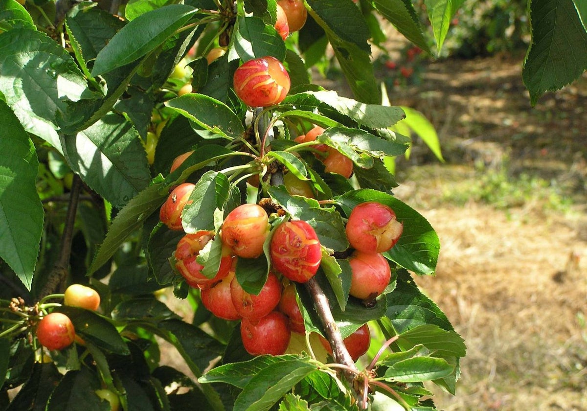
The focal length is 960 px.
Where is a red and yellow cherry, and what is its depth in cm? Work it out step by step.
Position in the image: (296, 250)
Edge pixels: (290, 221), (302, 282)
Span in the image = sqrt((302 - 290)**2 + (282 - 221)**2) = 62 px
Physical span ~ 2.2 cm
Depth = focal length * physical span / span in the image = 960 * 2.2 / 62 = 34.1 cm
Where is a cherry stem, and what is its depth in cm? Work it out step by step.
Position in the image: (381, 351)
Edge pixels: (367, 370), (395, 335)
Span in the image = sqrt((395 - 367)**2 + (370 - 335)**2) = 45 px
Physical span ~ 1.7 cm
Depth = focal length * physical span / span in the image = 960 * 1.7 / 45 = 36.3 cm
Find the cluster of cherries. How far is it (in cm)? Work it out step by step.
Position in the image: (284, 264)
Edge pixels: (175, 266), (388, 269)
Span in the image = sqrt((388 - 175)**2 + (269 - 266)**2) = 213 px
Physical span ~ 8.1 cm
Depth = focal length * physical span / span in the image = 960 * 8.1 / 213 = 36.5 cm
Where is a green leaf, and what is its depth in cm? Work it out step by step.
Position in the image: (142, 37)
Edge pixels: (91, 71), (191, 6)
Span in the image = sqrt((191 - 91)**2 + (71 - 6)**2) = 119 px
Physical span ~ 4.7 cm
Depth = focal length * physical span / span in the image = 960 * 4.7 / 119 = 37.9 cm
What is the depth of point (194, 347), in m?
0.512
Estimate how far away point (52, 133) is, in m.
0.397
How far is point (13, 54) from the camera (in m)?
0.395
